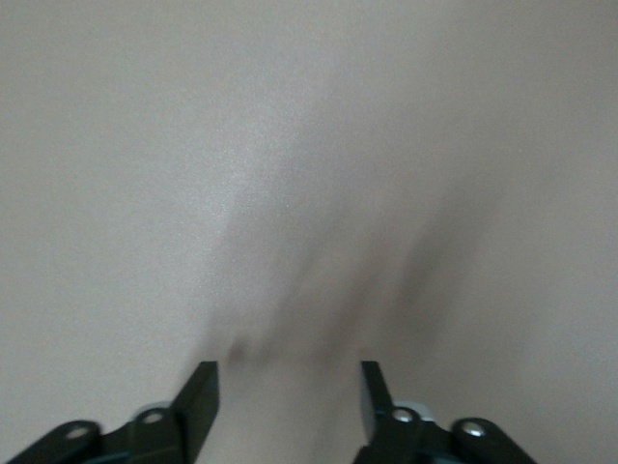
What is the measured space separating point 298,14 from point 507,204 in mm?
139

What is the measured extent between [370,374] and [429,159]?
0.347 feet

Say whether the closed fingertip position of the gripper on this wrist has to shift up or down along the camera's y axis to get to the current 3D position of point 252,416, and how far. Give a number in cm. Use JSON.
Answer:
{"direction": "down", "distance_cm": 2.6}

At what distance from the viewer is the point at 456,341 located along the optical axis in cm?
18.6

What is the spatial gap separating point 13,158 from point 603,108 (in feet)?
0.951

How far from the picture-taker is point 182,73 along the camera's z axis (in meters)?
0.178

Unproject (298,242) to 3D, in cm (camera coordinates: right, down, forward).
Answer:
(-0.6, 0.3, 18.2)

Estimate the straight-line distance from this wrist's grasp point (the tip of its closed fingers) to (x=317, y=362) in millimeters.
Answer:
23

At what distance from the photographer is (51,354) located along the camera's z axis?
0.177 meters

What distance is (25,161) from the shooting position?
175 mm

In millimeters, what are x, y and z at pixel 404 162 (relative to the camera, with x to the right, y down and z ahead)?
(45, -36, 184)

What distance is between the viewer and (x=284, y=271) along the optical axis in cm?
18.2

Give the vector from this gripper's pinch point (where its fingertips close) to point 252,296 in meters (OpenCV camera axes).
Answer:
(-0.018, -0.033, 0.017)

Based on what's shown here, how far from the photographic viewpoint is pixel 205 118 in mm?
179

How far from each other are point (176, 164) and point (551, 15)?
200 millimetres

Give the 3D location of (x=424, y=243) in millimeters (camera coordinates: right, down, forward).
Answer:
(55, 3, 185)

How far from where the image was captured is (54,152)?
17.6 centimetres

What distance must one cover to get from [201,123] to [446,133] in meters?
0.120

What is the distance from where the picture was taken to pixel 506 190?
0.186 metres

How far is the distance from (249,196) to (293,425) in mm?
114

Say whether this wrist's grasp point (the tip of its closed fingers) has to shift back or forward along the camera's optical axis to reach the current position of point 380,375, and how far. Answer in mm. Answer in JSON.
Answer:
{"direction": "back", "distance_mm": 22}

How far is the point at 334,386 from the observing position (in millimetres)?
184
